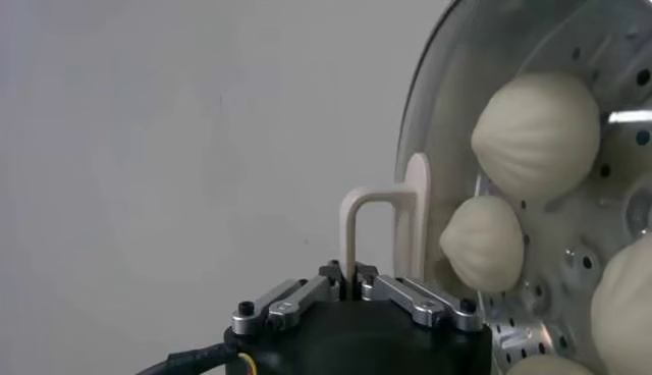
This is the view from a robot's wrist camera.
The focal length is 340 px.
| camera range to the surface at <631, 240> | 16.2 cm |
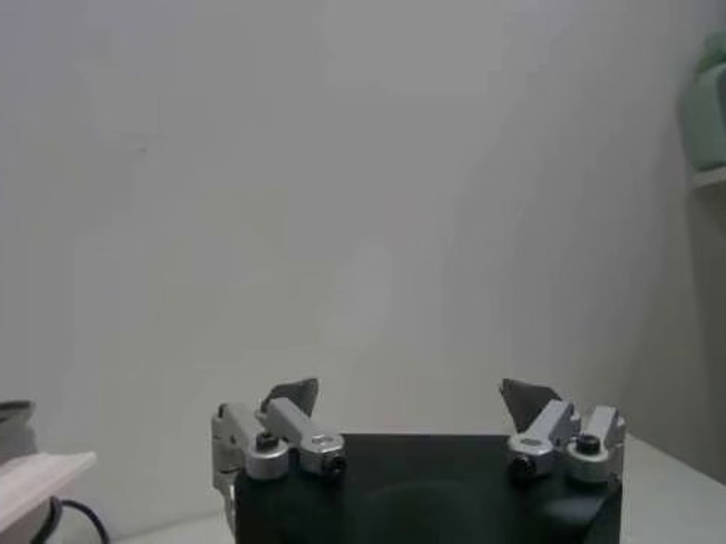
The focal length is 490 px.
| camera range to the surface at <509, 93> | 67.1 cm |
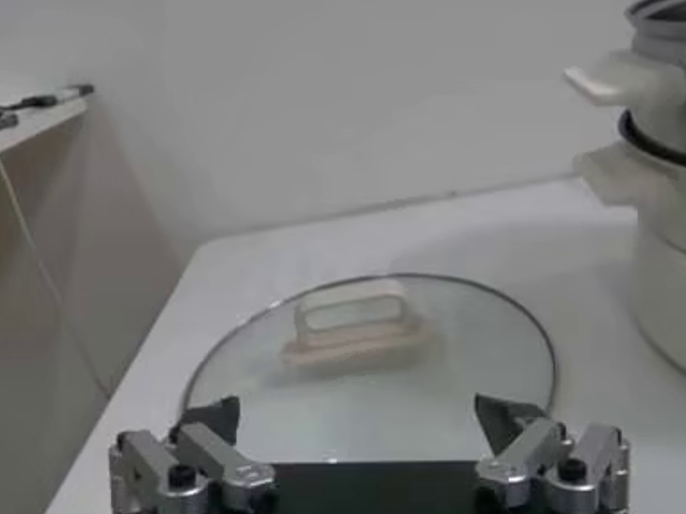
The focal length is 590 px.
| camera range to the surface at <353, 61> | 69.2 cm |
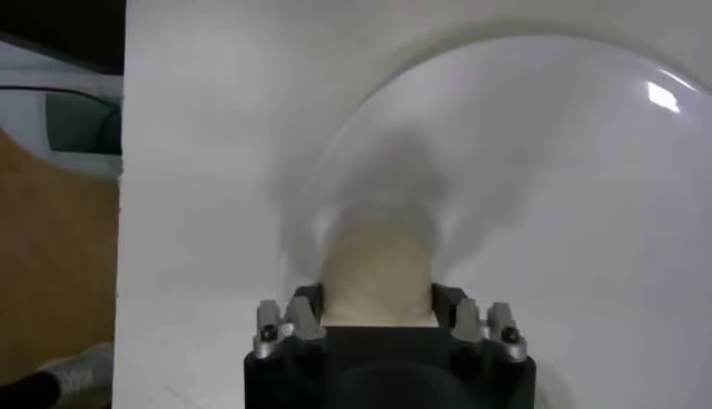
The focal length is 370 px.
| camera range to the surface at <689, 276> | 23.8 cm |
